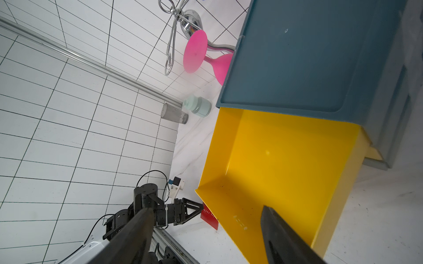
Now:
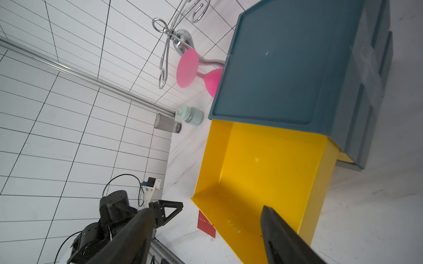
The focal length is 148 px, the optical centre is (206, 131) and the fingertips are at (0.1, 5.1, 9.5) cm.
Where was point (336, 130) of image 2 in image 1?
[371, 118]
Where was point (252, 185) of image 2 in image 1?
[261, 180]
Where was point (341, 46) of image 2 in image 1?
[386, 15]
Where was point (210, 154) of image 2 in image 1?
[217, 145]
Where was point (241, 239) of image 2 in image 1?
[247, 235]
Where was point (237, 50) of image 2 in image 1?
[251, 30]
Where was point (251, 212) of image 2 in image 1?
[258, 209]
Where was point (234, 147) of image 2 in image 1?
[243, 138]
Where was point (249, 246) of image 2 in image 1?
[256, 245]
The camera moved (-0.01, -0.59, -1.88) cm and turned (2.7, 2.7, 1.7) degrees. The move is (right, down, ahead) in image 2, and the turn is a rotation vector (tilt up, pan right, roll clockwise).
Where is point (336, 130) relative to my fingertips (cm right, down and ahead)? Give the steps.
Match in image 1: (371, 118)
Lens distortion: small
With the camera's turn undone = (371, 118) rotated by (-2.7, -2.7, -1.7) degrees = (355, 121)
Disparity in x = 355 - 336 = 19 px
Pixels from centre = 355 - 206 = 149 px
Depth = (focal length * move right - pixels from centre * move ahead) / disparity = (148 * (-0.01) - 149 * (-1.88)) / 19 = (-1.48 - (-280.12)) / 19 = 278.64 / 19 = 14.7 cm
Right of the camera = (x - centre x) * depth / focal length = (336 - 206) * 14.7 / 148 = 12.9 cm
Down from the camera = (y - centre y) * depth / focal length = (130 - 131) * 14.7 / 148 = -0.1 cm
Offset = (right, down, depth) - fingertips = (12.9, -0.1, 14.7) - (0.1, 5.1, 9.5) = (12.8, -5.2, 5.2) cm
Between the fingers? no
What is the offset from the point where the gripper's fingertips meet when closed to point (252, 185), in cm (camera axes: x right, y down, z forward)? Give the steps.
Match in image 1: (261, 180)
Lens distortion: small
With the camera's turn undone = (261, 180) rotated by (-2.7, -2.7, -1.7) degrees = (256, 185)
Disparity in x = 256 - 252 = 4 px, too small to triangulate
Depth by eye ~ 25.9 cm
Right of the camera ~ 8.0 cm
Down from the camera ~ 8.8 cm
Offset = (right, down, depth) - fingertips = (8.0, 8.8, 25.9) - (0.1, 5.1, 9.5) = (7.9, 3.7, 16.4) cm
Between the fingers? no
